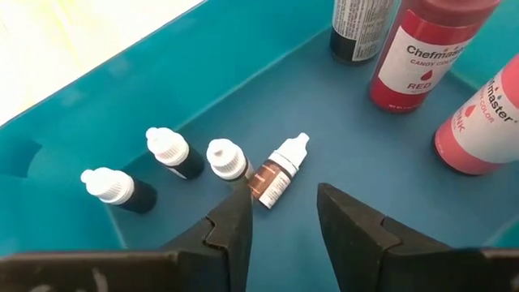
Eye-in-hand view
> Suppose a camera move to centre the white cap seen at (168,146) is too small. Which side of centre will the white cap seen at (168,146) still be on, right or left?
left
> Coming at the white cap seen at (168,146) from the side opposite the gripper: is that from the left or right in the image?
left
